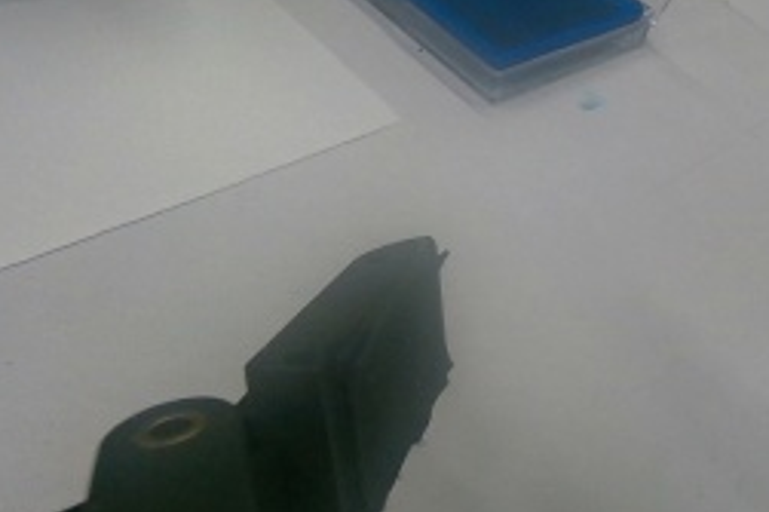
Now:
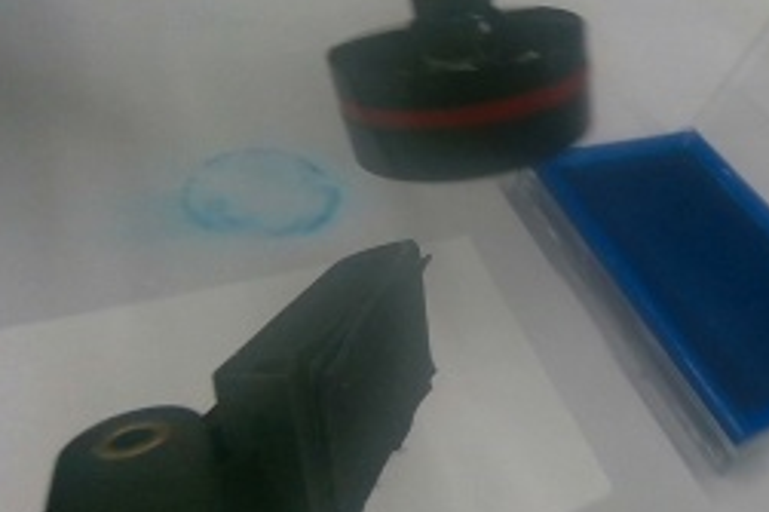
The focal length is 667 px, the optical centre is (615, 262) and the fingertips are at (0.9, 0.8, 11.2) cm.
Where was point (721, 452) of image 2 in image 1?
[487, 79]
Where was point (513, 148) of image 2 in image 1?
out of view
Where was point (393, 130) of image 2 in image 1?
out of view
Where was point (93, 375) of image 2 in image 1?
out of view
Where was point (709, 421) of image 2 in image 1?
[474, 60]
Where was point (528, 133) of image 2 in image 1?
out of view
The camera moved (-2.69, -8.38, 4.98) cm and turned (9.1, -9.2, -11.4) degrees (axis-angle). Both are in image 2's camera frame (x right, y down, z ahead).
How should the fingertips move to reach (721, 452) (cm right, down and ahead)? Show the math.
Match in image 1: (487, 79)
Lens distortion: small
With the camera's turn undone = (487, 79) rotated by (-9.1, 9.2, 11.4) degrees = (624, 180)
Disparity in y = 180 - 452 = -272 px
Pixels from centre = 180 - 262 = -82 px
Depth = (focal length × move down - pixels from centre × move ahead) / disparity = (667 × (-8.38) - (-82) × 4.98) / (-272) = (-5589.46 - (-408.36)) / (-272) = -5181.1 / (-272) = 19.0 cm
Right of the camera = (x - centre x) × depth / focal length = (721 - 615) × 19.0 / 667 = 3.0 cm
Down from the camera = (y - centre y) × depth / focal length = (452 - 262) × 19.0 / 667 = 5.4 cm
From the fingertips = (right, down, depth) - fingertips = (3.0, 5.4, 19.0) - (0.9, 0.8, 11.2) = (2.1, 4.6, 7.8) cm
Between the fingers? no
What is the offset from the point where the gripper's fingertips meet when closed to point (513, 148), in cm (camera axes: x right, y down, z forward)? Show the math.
Match in image 1: out of view, so can't triangulate
Estimated depth ≈ 13.5 cm
Right of the camera = (x - centre x) × depth / focal length = (513 - 615) × 13.5 / 667 = -2.1 cm
Down from the camera = (y - centre y) × depth / focal length = (148 - 262) × 13.5 / 667 = -2.3 cm
From the fingertips = (right, down, depth) - fingertips = (-2.1, -2.3, 13.5) - (0.9, 0.8, 11.2) = (-3.0, -3.1, 2.3) cm
Between the fingers? no
